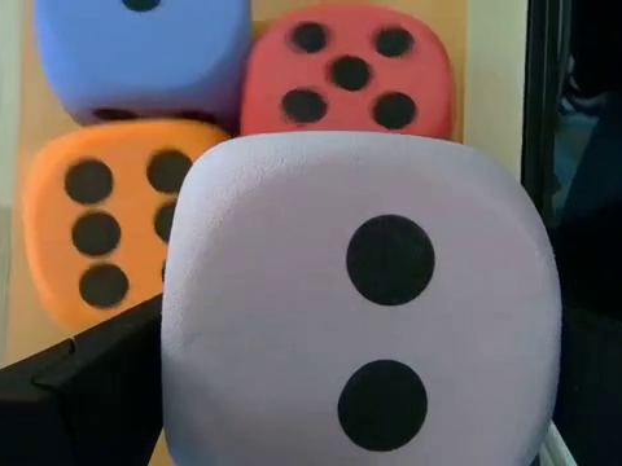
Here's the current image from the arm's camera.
**Suppose the light pink die located at [360, 298] is to be moved into the purple die located at [139, 52]'s column of the photo. Is the needed shift toward the right?**
No

**To stack the light pink die located at [360, 298] on top of the purple die located at [139, 52], which way across the picture must the light pink die located at [360, 298] be moved, left or right?**
Left

**If the camera moved only as far as the purple die located at [139, 52] is away, would it still fall short of the light pink die located at [360, 298]?**
No

**If a waterline drawn on the image rose steadily from its bottom edge, which of the light pink die located at [360, 298] or the purple die located at [139, 52] would it reach first?**
The light pink die

